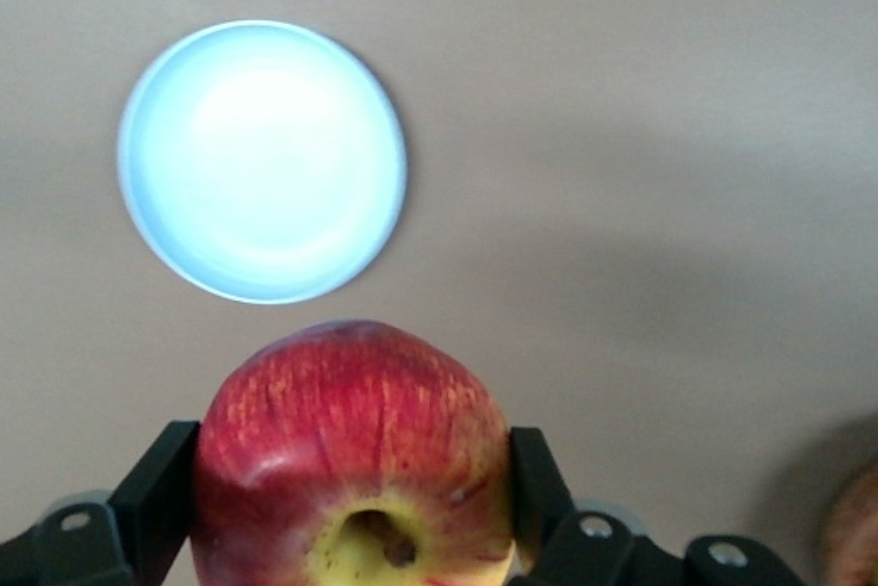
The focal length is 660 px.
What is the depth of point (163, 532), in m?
0.133
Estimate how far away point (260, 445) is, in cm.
12.3
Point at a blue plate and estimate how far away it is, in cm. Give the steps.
Position in the image: (264, 150)
Opposite edges: (118, 162), (405, 162)
Apparent size = 405 − 118 = 287 px
True size ≈ 20.3 cm
Depth = focal length × true size / apparent size = 660 × 20.3 / 287 = 46.7 cm
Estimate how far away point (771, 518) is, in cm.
52.1
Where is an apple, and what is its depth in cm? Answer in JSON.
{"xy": [354, 483], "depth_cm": 12.0}
